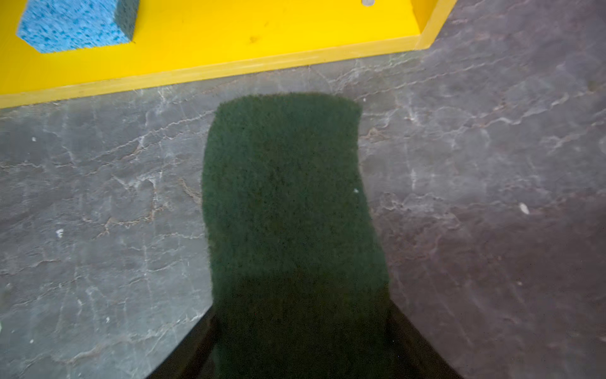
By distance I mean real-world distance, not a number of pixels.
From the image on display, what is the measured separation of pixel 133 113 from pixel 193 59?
0.06 m

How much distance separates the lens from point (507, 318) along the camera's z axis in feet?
0.37

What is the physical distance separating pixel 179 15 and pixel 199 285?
0.19 metres

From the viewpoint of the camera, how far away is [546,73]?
0.15m

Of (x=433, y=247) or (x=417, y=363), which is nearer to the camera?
(x=417, y=363)

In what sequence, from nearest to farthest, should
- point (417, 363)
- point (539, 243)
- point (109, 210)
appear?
1. point (417, 363)
2. point (539, 243)
3. point (109, 210)

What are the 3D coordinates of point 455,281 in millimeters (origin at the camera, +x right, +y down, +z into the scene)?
(87, 51, 118)

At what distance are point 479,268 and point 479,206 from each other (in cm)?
3.3

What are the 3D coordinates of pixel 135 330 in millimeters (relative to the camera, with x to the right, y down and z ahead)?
(-94, 79, 123)

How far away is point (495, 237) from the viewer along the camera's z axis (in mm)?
122

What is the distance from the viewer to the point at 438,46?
15.8 cm

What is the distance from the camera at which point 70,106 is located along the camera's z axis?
0.556ft

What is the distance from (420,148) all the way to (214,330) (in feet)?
0.47

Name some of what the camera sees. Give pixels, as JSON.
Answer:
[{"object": "wavy scourer", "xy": [285, 196]}]

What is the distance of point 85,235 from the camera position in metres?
0.14

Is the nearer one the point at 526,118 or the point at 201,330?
the point at 201,330

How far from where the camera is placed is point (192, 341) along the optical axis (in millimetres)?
67

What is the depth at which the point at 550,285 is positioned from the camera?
0.374 ft
